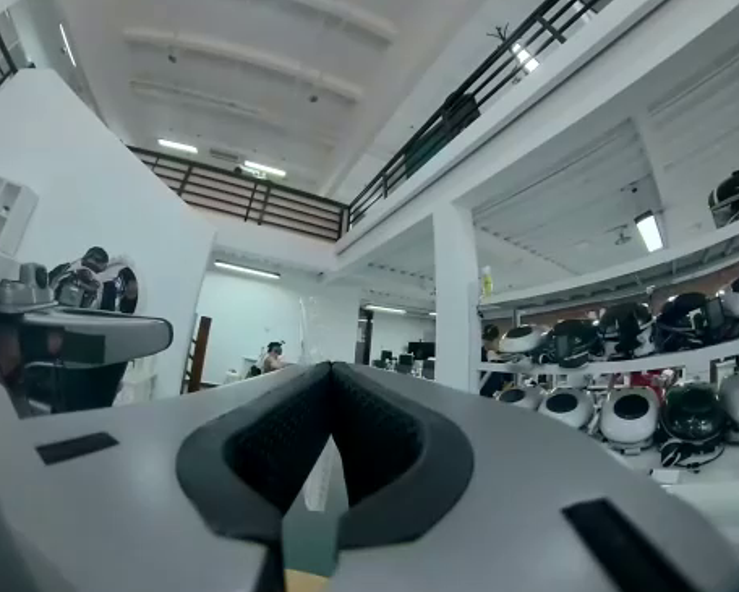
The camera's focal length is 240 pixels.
### Where along the depth axis is the surface at [417, 213], counting from the camera (meters)? No need to be exact.
2.2 m

### Please report the distance between the lens and the surface at [250, 146]. In meters, please. No need to be exact.
5.3 m

### How much distance lies between the surface at [266, 36] and the surface at [535, 260], point to point (meters)? No need to be exact.
6.2 m

### The surface at [227, 229] — depth (meters)? No need to be exact.
3.1 m

